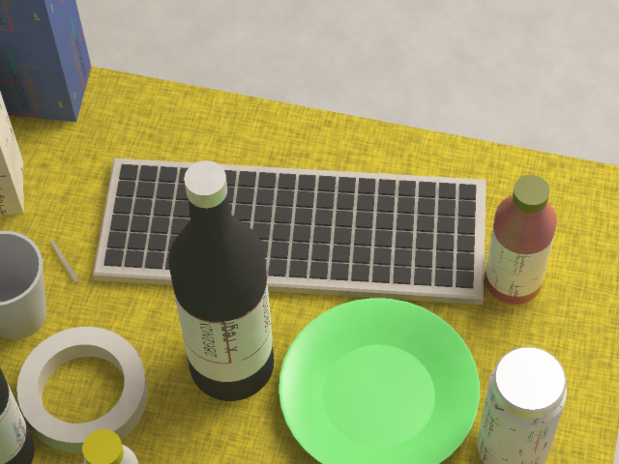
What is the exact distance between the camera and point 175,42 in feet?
7.885

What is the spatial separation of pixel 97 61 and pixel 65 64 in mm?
1005

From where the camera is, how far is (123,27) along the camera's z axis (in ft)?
7.943

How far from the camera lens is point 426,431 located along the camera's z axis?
4.183 feet

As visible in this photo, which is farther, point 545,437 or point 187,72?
point 187,72

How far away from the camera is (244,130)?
1.451 metres

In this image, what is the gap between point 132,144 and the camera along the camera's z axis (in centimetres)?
144.5

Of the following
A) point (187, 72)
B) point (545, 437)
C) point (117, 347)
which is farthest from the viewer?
point (187, 72)

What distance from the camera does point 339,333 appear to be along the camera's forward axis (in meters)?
1.319

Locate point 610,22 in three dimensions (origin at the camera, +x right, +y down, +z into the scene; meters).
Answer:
(0.492, -0.342, 2.407)

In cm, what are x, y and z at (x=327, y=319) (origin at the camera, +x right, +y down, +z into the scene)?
(1.6, 7.8, 131.8)

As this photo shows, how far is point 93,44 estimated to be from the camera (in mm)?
2403

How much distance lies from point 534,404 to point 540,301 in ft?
0.719

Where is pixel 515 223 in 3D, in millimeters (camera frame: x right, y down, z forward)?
(175, -7, 1247)

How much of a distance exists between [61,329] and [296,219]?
23.8 cm

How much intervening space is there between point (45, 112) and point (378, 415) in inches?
17.90

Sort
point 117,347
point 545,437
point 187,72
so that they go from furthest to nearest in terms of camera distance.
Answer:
point 187,72 → point 117,347 → point 545,437

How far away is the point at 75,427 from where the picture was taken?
126.4 centimetres

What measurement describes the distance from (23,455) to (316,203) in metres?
0.357

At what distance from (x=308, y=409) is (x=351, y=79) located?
1148mm

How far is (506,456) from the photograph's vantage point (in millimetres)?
1216

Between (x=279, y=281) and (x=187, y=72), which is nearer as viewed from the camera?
(x=279, y=281)
